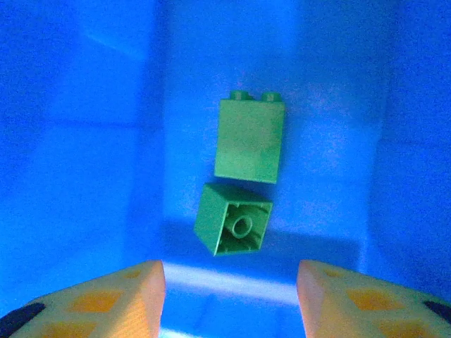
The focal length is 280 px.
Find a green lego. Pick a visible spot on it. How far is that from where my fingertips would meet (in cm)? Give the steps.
Where the fingertips would meet: pixel (230, 274), depth: about 9.3 cm
Green lego: pixel (232, 218), depth: about 15.3 cm
Ahead = object depth - fingertip depth = 15.3 - 9.3 = 6.0 cm
Right of the fingertips: about 0.2 cm
Down from the fingertips: about -0.9 cm
Total distance = sqrt(ahead^2 + right^2 + down^2) = sqrt(6.0^2 + 0.2^2 + (-0.9)^2) = 6.1 cm
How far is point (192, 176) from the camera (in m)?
0.178
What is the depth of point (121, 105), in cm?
13.7
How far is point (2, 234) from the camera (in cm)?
8.7
